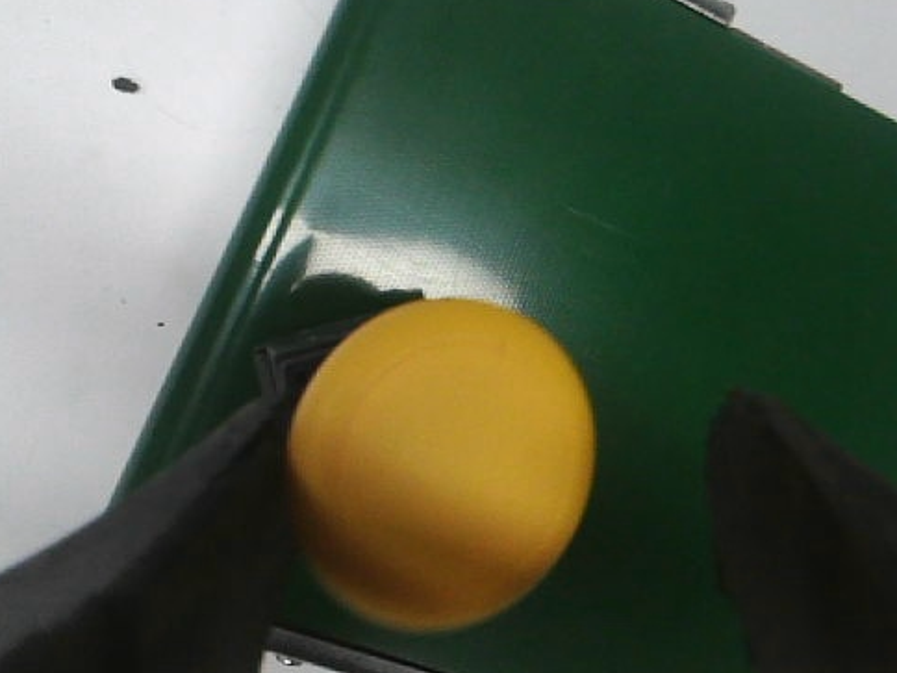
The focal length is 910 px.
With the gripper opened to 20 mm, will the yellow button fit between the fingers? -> No.
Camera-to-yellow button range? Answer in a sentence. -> That's 108 mm.
